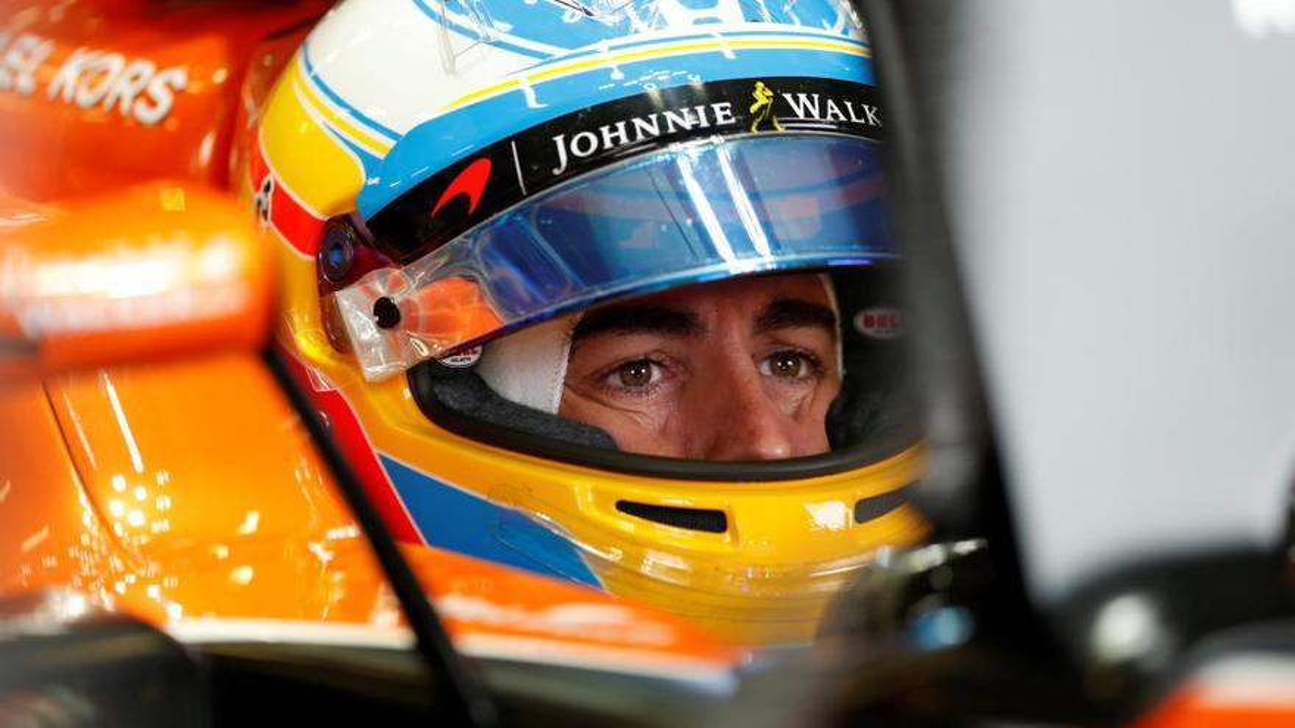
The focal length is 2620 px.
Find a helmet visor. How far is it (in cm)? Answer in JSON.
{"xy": [627, 243], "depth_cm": 96.1}
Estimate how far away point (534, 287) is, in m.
0.968
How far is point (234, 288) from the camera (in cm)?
64.6
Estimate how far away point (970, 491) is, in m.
0.638
